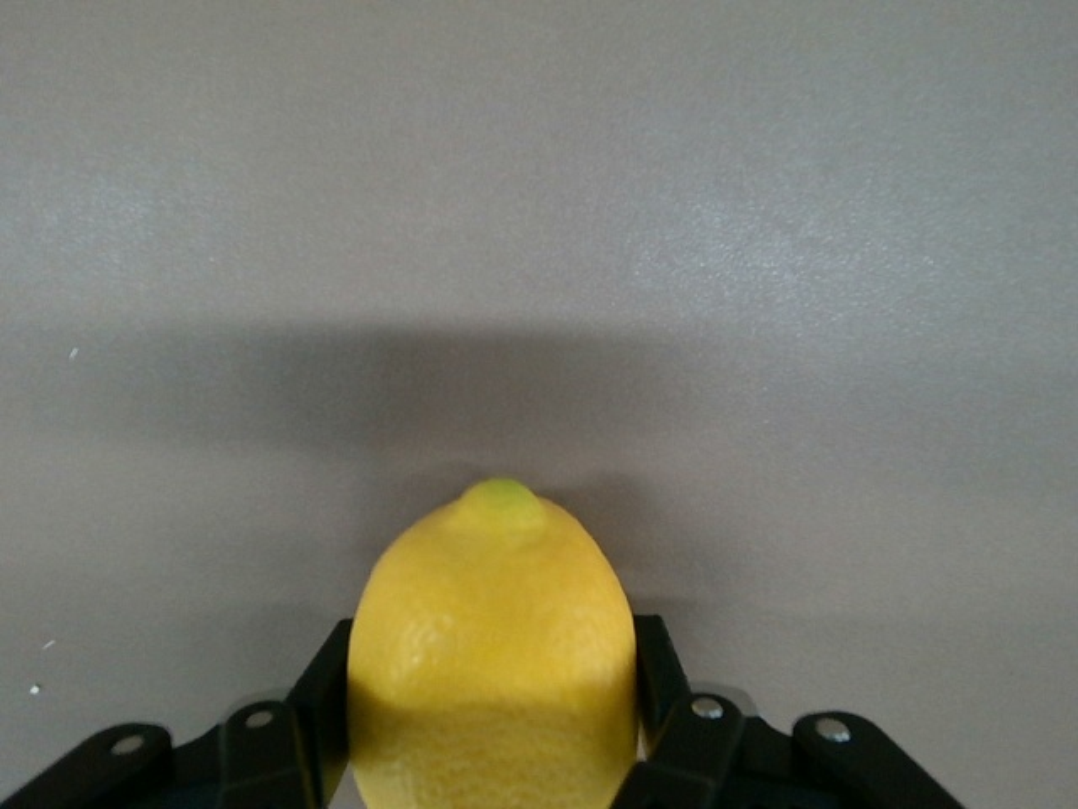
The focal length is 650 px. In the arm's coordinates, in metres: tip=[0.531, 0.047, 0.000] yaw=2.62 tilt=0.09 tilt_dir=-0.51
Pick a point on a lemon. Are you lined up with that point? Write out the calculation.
Lemon: pixel (492, 649)
Spot straight below the gripper: (500, 644)
Offset right in the picture: about 0.004 m
Offset up in the picture: about 0.019 m
Picture right, in the arm's axes = (cos(yaw), sin(yaw)) = (cos(2.62), sin(2.62)) = (-0.867, 0.498)
Picture up, in the arm's axes = (-sin(yaw), cos(yaw)) = (-0.498, -0.867)
Move = offset right * picture right + offset up * picture up = 0.004 * (-0.867, 0.498) + 0.019 * (-0.498, -0.867) = (-0.013, -0.014) m
Goal = tip + move = (0.531, 0.047) + (-0.013, -0.014) = (0.518, 0.033) m
Distance to move = sqrt((-0.013)^2 + (-0.014)^2) = 0.019 m
Lined up (within 0.02 m)? 0.019 < 0.02, so yes
